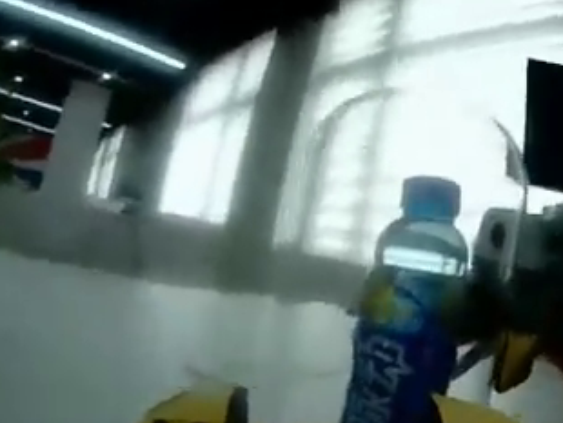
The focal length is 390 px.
(1) Is point [89, 356] at less than 60 cm from the camera?
Solution: yes
(2) In the actual world, point [387, 35] is how far from point [89, 356], in centimeters?
Solution: 234 cm
(3) Work out how far point [229, 213] is from point [289, 28]. Measure in centimeters.
Solution: 168 cm
(4) is point [266, 151] further away than 100 cm from cam
Solution: yes
